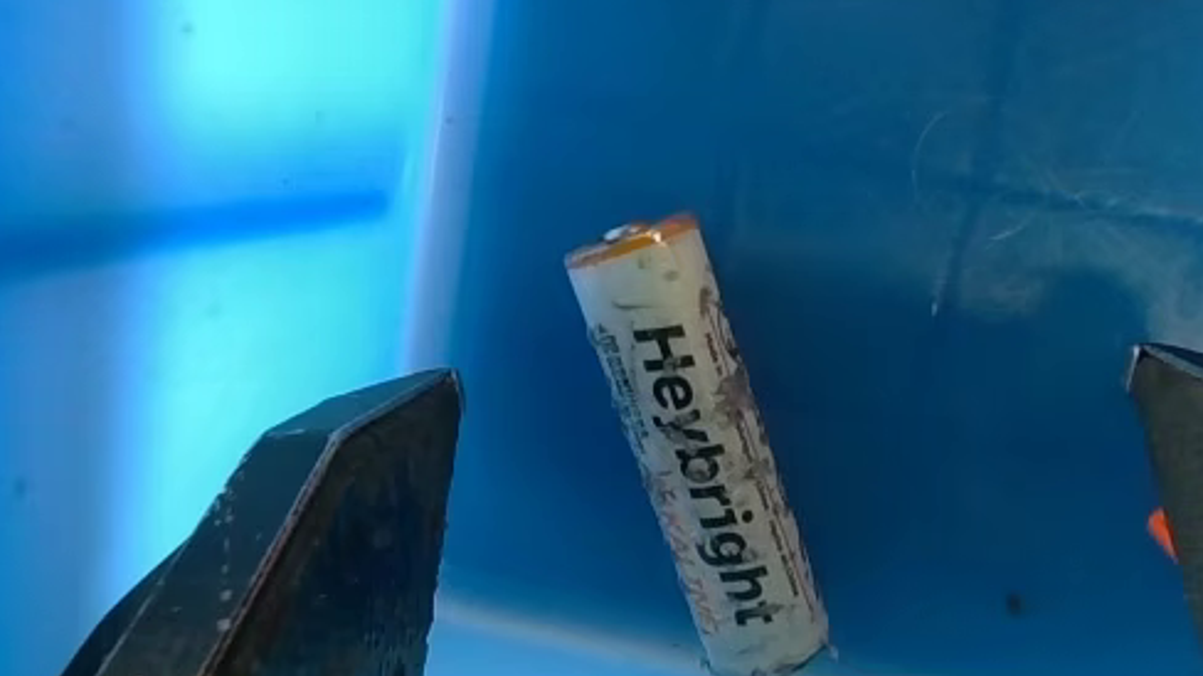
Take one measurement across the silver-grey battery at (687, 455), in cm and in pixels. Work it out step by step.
Actual size ≈ 1.4 cm
Endpoints: (642, 471), (766, 430)
Size in the image = √((766 − 642)² + (471 − 430)²) = 131 px
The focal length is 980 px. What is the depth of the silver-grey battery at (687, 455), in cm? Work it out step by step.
Distance from the camera = focal length × actual size ÷ size in the image = 980 × 1.4 ÷ 131 = 10.5 cm
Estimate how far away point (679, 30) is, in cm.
10.5
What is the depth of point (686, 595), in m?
0.115
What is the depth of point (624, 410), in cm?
10.3
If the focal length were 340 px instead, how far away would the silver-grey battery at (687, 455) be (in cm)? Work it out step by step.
Distance from the camera = focal length × actual size ÷ size in the image = 340 × 1.4 ÷ 131 = 3.6 cm
